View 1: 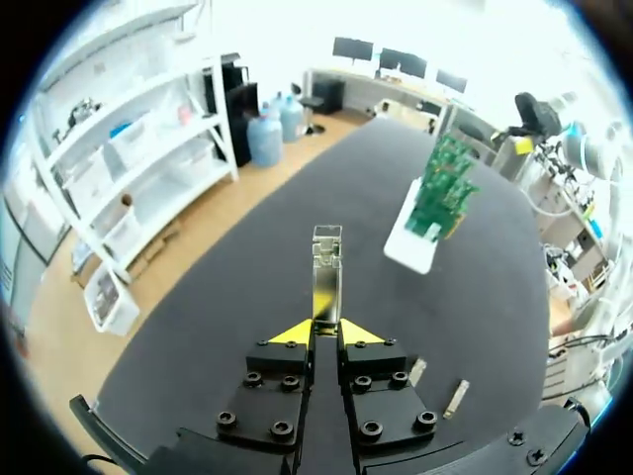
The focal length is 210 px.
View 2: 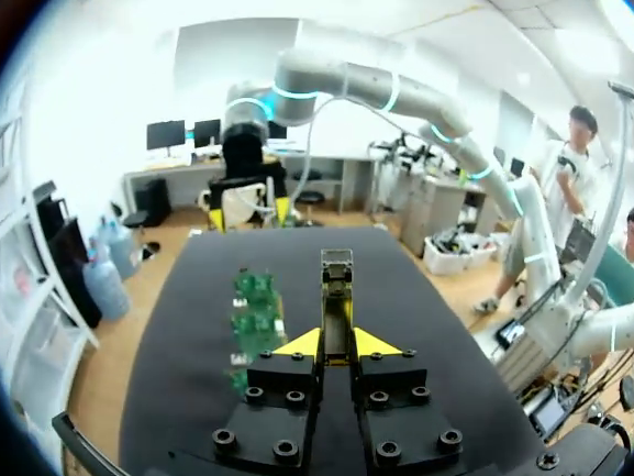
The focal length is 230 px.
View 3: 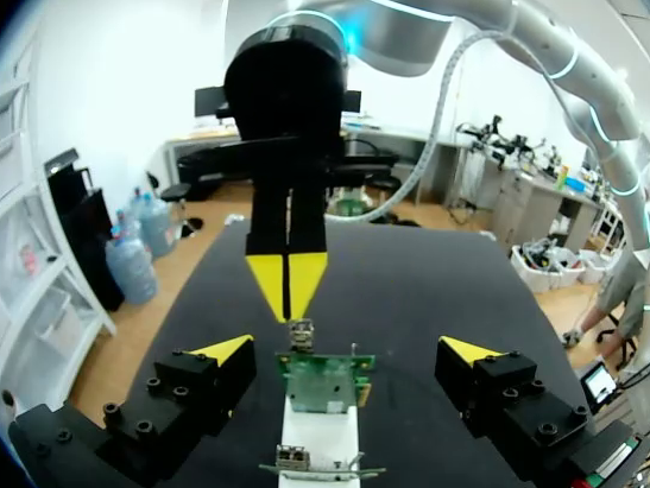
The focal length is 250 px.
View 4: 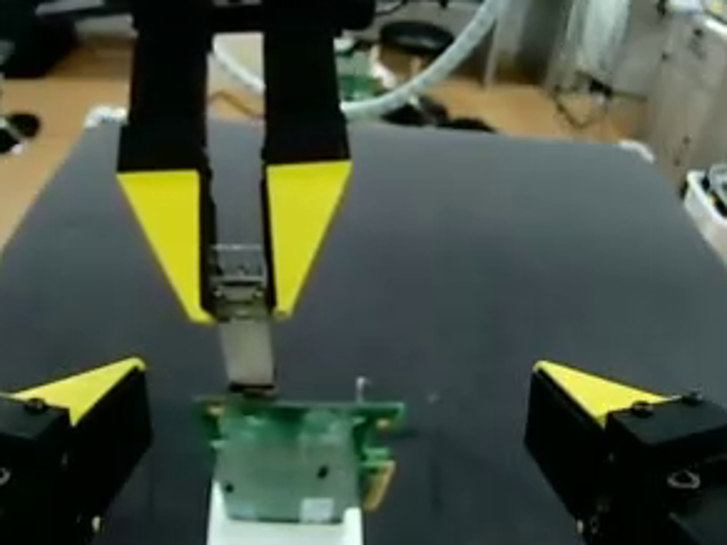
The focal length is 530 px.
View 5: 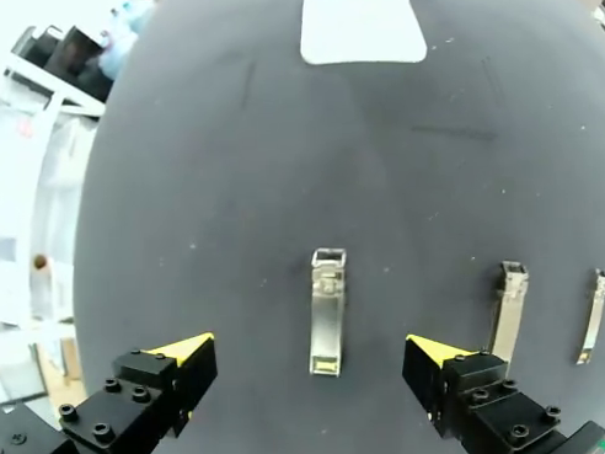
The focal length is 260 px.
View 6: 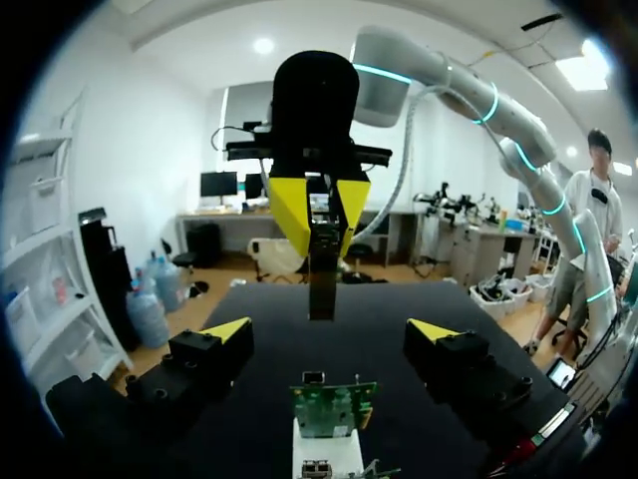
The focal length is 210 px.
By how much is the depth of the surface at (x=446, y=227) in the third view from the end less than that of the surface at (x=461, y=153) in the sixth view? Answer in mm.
1970 mm.

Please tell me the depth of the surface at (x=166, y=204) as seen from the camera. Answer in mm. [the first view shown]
Approx. 1050 mm.

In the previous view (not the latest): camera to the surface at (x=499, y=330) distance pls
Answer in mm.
Approx. 92 mm.

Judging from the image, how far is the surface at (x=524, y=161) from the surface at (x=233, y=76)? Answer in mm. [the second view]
Approx. 5477 mm.

